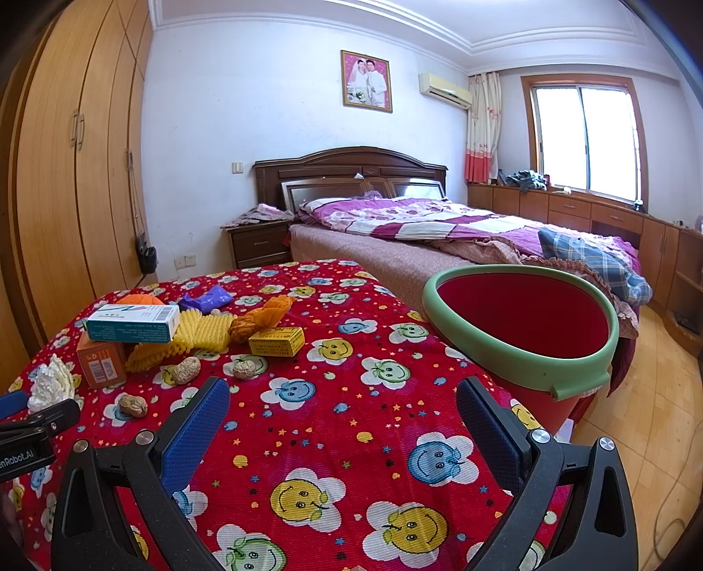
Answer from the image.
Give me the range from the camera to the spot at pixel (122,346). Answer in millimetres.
The distance between the lens and the spot at pixel (122,346) is 196 mm.
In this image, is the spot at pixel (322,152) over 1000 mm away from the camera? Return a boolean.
True
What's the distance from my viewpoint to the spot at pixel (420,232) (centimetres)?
Relative to the camera, the spot at pixel (420,232) sits at a depth of 107.4 cm.
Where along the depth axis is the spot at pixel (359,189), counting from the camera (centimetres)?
The spot at pixel (359,189) appears at a camera distance of 221.0 cm.
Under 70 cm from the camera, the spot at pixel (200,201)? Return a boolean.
False
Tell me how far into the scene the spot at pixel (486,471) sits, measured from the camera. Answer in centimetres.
The spot at pixel (486,471) is at a depth of 10.6 cm.
